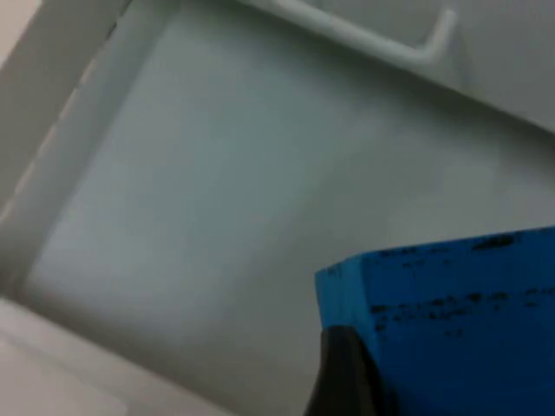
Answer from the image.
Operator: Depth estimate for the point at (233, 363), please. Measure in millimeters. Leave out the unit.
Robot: 266
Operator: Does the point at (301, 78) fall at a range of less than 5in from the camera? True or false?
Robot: False.
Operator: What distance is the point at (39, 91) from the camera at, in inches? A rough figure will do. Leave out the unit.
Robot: 11
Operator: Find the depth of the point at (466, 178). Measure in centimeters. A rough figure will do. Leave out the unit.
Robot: 30
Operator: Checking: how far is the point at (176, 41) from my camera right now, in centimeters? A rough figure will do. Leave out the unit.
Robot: 32
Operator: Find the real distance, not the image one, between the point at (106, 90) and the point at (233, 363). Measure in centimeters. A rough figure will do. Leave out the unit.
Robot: 18
